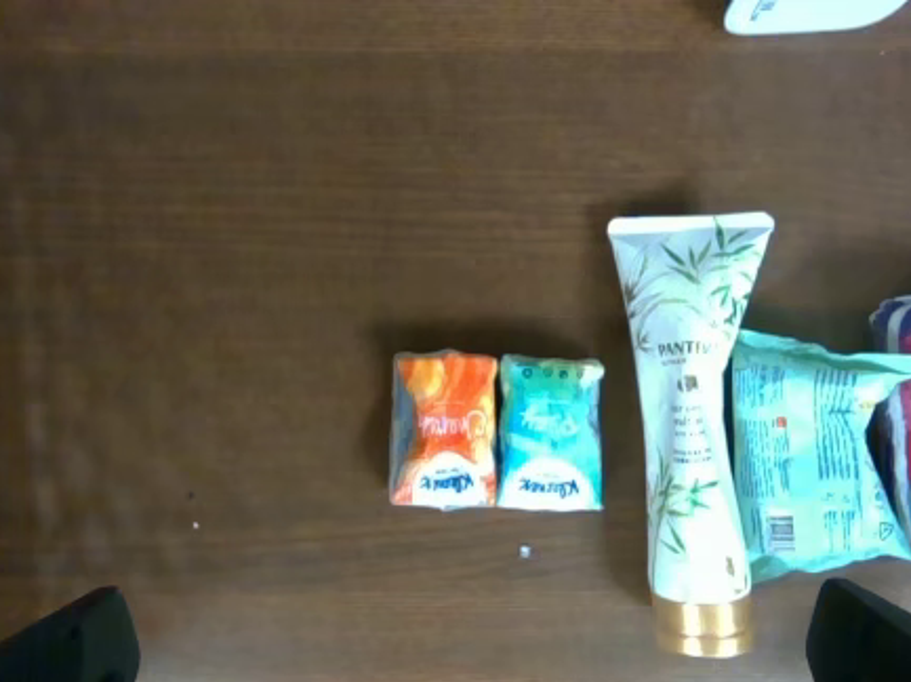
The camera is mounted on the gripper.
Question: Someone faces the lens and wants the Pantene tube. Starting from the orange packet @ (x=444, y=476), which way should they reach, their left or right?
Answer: left

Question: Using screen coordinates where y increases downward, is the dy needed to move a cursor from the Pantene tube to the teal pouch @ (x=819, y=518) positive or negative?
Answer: positive

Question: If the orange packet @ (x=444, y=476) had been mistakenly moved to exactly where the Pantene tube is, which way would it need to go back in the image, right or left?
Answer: left

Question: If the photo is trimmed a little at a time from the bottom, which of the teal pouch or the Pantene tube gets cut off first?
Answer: the teal pouch

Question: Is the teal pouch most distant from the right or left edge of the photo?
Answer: left

